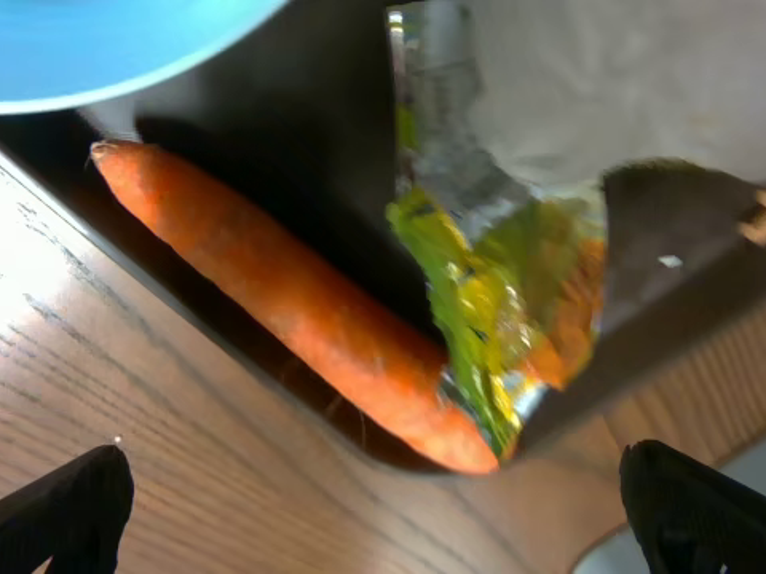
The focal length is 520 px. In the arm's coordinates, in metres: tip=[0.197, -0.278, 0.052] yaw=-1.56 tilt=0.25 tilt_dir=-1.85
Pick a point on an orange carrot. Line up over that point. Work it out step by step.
Orange carrot: at (353, 342)
Where the gripper would land: (339, 357)
Gap right in the picture ≈ 0.003 m
Gap up in the picture ≈ 0.003 m
Picture right, in the arm's axes = (cos(yaw), sin(yaw)) = (cos(-1.56), sin(-1.56)) = (0.011, -1.000)
Picture up, in the arm's axes = (-sin(yaw), cos(yaw)) = (1.000, 0.011)
Move = gap right · picture right + gap up · picture up = 0.003 · (0.011, -1.000) + 0.003 · (1.000, 0.011) = (0.003, -0.003) m
Target = tip + move = (0.197, -0.278) + (0.003, -0.003) = (0.200, -0.281) m
Length of the move = √(0.003² + (-0.003)²) = 0.004 m
Lined up before the move (within 0.02 m)? 0.004 < 0.02, so yes
